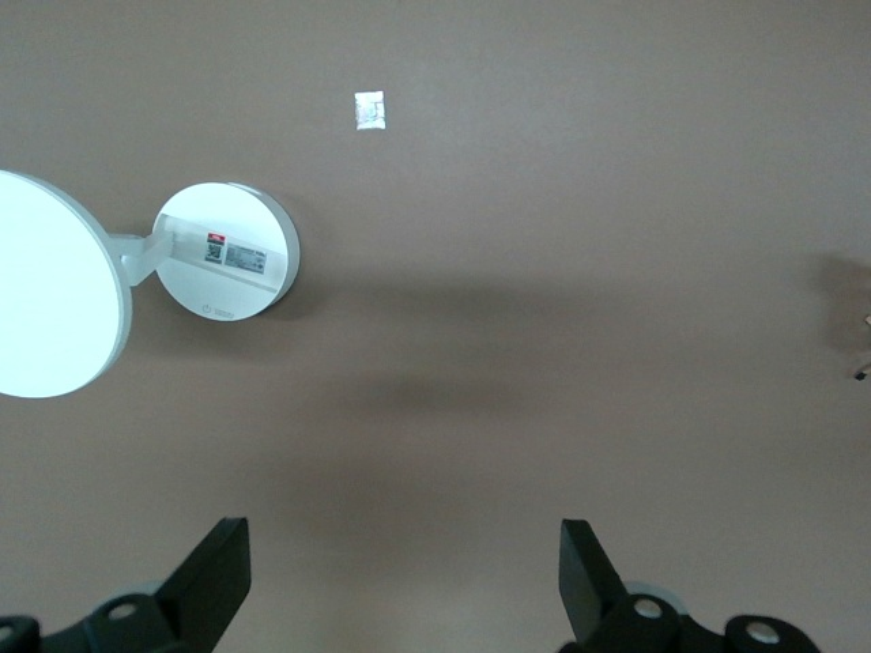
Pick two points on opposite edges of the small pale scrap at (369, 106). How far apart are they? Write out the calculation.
Actual size ≈ 3.0 cm
Endpoints: (369, 91), (371, 128)
Apparent size = sqrt((371 - 369)^2 + (128 - 91)^2) = 37 px
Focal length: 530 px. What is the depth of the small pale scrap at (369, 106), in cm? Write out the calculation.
Depth = focal length * actual size / apparent size = 530 * 3.0 / 37 = 43.0 cm
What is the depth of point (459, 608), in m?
0.58
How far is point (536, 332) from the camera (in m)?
0.49
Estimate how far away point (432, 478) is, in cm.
53.4
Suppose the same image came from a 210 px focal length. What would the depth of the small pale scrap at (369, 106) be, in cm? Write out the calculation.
Depth = focal length * actual size / apparent size = 210 * 3.0 / 37 = 17.0 cm
